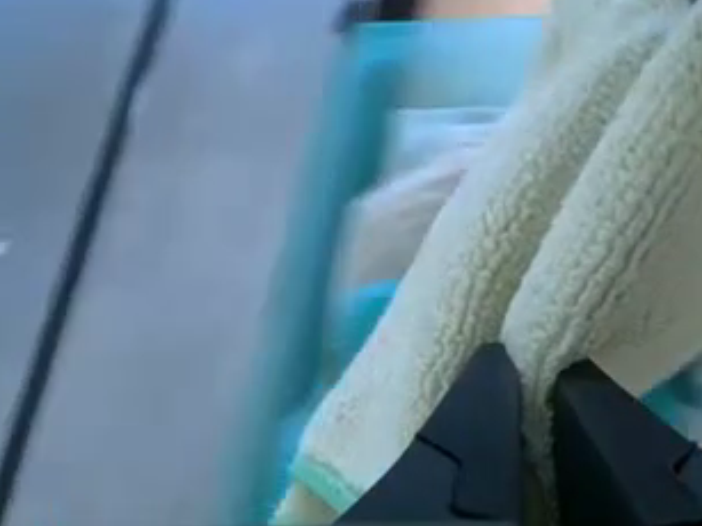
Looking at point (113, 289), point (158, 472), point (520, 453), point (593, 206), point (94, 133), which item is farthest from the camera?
point (94, 133)

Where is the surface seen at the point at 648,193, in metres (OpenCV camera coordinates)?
(0.043, -0.010, 0.102)

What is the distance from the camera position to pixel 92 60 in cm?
190.0

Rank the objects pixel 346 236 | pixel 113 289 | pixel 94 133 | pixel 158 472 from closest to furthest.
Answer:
pixel 346 236 → pixel 158 472 → pixel 113 289 → pixel 94 133

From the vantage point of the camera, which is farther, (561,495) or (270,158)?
(270,158)

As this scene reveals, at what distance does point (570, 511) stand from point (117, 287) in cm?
160.4

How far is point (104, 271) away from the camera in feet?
5.40

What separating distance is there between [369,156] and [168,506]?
1187mm

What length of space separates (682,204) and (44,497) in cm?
159.7

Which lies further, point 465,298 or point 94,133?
point 94,133

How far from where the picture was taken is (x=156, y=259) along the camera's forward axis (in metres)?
1.58

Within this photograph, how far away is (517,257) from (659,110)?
31 mm

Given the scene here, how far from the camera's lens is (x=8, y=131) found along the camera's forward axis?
1.96 m

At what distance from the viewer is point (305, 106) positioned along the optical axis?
154.6 centimetres

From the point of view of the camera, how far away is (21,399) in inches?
63.78

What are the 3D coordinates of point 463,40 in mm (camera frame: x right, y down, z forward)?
(49, -96, 314)

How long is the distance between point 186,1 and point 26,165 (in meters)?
0.54

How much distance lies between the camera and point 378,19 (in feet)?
1.26

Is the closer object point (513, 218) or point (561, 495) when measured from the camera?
point (561, 495)

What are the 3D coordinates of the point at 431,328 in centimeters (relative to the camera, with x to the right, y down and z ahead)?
(1.3, 1.0, 11.7)

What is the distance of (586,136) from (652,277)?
0.03m

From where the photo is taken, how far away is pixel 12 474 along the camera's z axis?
5.298 feet

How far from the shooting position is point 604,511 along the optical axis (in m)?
0.07
